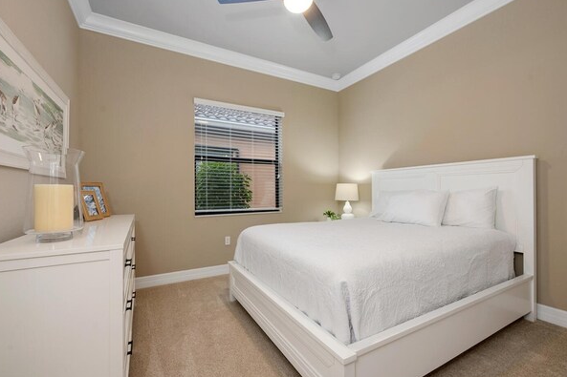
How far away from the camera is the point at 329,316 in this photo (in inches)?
47.2

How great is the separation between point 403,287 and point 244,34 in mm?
2947

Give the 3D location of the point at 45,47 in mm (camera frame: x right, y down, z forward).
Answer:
(-1553, -920, 1633)

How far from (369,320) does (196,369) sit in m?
1.09

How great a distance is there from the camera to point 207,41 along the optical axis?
118 inches

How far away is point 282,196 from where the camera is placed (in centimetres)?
367

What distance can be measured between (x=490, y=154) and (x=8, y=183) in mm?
3482

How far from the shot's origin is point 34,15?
1474 millimetres

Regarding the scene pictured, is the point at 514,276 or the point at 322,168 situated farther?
the point at 322,168

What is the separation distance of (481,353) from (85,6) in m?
4.23

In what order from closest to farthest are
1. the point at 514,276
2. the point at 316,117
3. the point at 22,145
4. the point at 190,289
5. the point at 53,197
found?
the point at 53,197 → the point at 22,145 → the point at 514,276 → the point at 190,289 → the point at 316,117

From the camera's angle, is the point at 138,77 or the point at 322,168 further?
the point at 322,168

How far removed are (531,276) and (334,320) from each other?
1.95m

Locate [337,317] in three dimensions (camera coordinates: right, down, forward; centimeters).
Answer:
(24, 59, 115)

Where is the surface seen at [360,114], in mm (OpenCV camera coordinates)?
(1141, -1100, 3811)

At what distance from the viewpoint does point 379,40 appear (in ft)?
10.0

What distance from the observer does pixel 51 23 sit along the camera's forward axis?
1.73m

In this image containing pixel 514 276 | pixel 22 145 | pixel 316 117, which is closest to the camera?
pixel 22 145

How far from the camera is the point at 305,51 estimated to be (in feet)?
10.7

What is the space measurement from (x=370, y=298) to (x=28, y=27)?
2.32 metres

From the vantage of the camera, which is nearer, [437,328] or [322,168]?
[437,328]

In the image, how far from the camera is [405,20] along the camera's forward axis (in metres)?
2.72

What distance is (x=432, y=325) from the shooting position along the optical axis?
53.2 inches
